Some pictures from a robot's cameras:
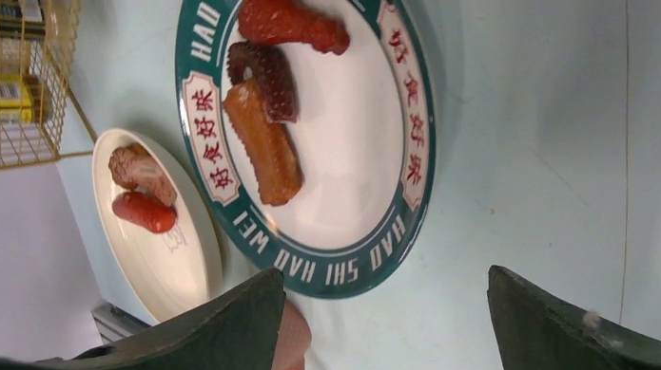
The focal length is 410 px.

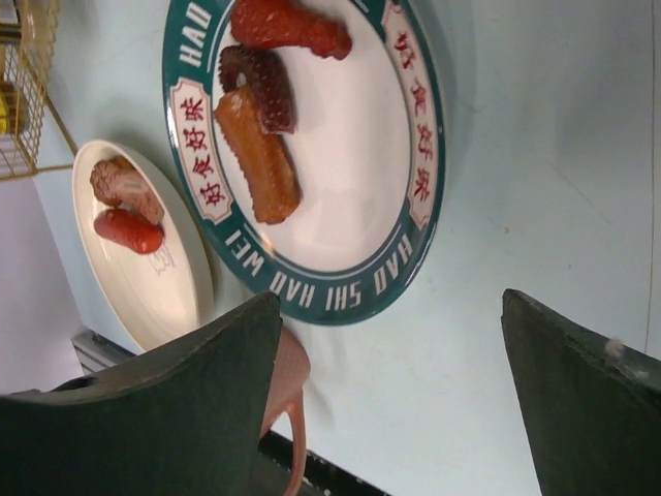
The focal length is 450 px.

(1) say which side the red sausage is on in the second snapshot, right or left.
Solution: left
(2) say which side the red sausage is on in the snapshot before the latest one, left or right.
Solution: left
